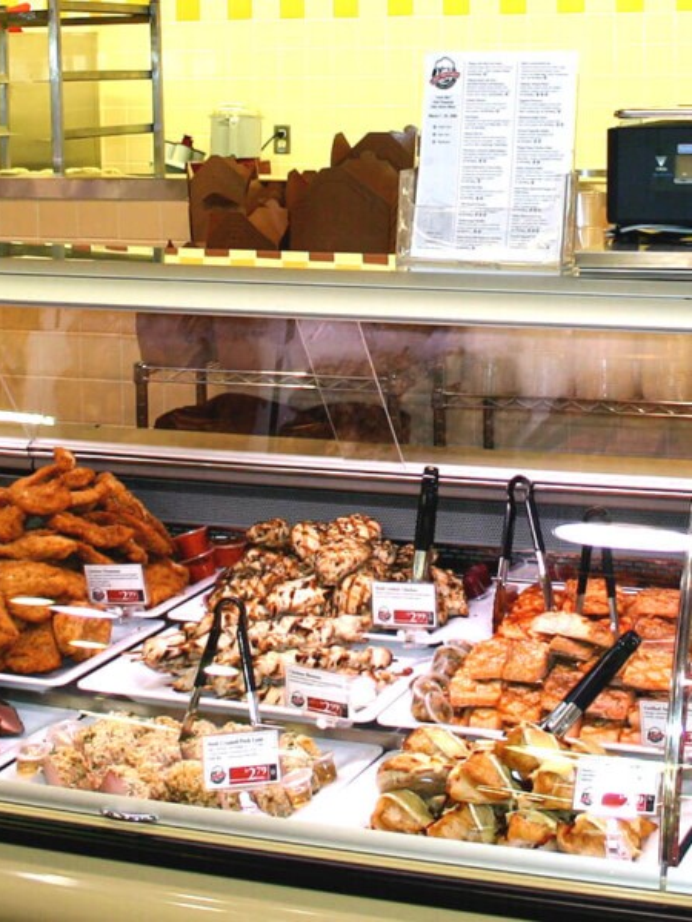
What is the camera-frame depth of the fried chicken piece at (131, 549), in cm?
275.6
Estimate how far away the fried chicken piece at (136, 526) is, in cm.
280.3
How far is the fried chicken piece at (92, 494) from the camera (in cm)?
281.1
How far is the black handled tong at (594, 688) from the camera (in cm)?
221.3
